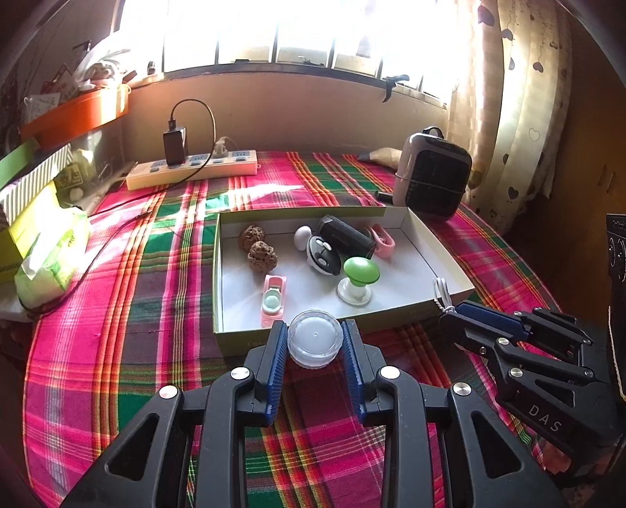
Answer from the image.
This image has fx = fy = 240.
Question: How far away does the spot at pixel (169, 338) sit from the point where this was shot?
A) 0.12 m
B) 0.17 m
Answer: B

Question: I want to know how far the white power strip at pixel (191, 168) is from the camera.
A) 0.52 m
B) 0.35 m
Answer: B

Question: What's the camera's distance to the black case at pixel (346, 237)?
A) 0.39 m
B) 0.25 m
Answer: B

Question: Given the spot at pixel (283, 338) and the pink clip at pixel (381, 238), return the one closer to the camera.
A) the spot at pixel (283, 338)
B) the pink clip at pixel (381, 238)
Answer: A

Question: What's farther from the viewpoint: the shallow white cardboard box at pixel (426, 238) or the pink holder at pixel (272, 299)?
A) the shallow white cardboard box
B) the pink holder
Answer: A

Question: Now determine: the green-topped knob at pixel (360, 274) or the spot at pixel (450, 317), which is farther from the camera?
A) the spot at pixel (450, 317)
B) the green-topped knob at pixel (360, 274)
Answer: B

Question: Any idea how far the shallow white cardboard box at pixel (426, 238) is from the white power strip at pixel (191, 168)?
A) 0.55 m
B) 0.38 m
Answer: B

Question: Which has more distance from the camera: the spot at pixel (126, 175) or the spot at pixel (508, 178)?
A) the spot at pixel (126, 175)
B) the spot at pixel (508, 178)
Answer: B

